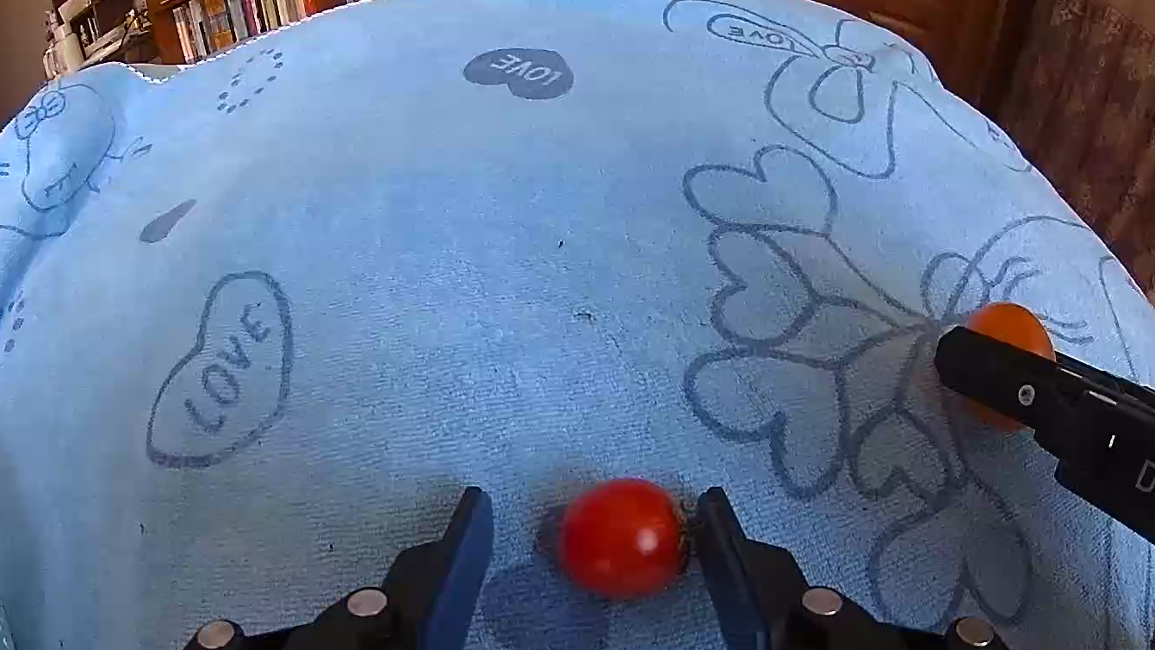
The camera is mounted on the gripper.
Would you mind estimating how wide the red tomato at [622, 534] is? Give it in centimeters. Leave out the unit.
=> 2.5
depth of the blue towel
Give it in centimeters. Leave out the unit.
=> 15.8
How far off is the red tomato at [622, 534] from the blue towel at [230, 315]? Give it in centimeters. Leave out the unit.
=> 15.5
